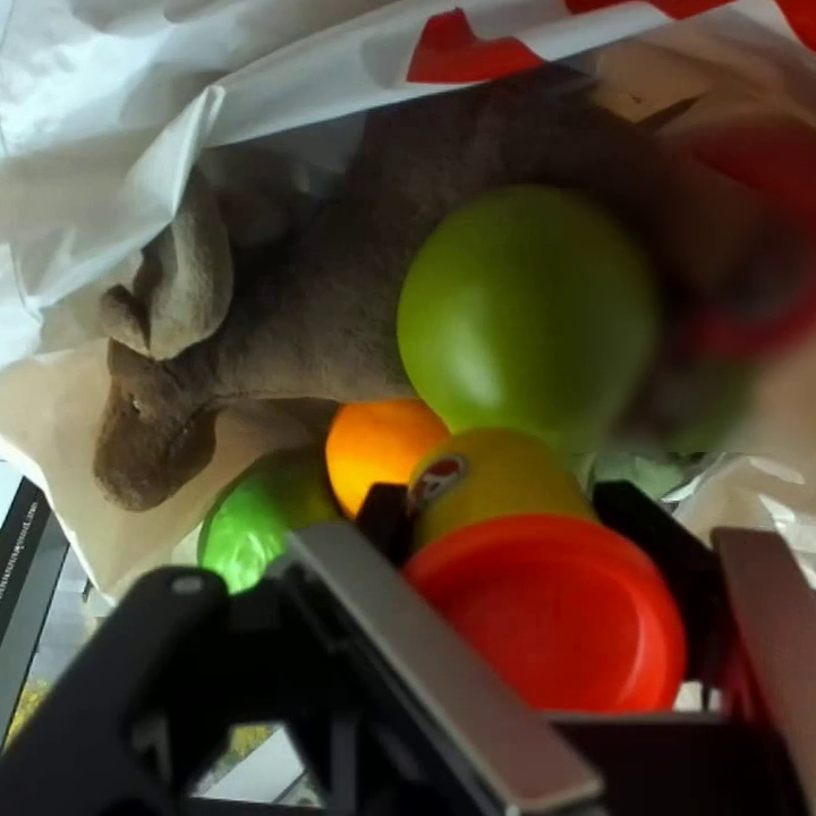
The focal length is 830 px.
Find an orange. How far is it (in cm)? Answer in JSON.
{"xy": [384, 447], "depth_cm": 26.8}
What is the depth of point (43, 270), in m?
0.209
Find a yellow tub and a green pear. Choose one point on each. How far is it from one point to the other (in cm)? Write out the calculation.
Yellow tub: at (532, 588), depth ~ 12.3 cm
Green pear: at (527, 307), depth ~ 19.0 cm
Gap in the image plane ~ 5.2 cm
Depth gap = 19.0 - 12.3 = 6.7 cm
Total distance = sqrt(gap in the image plane**2 + depth gap**2) = sqrt(5.2**2 + 6.7**2) = 8.5 cm
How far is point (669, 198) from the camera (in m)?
0.209
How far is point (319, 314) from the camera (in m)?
0.238
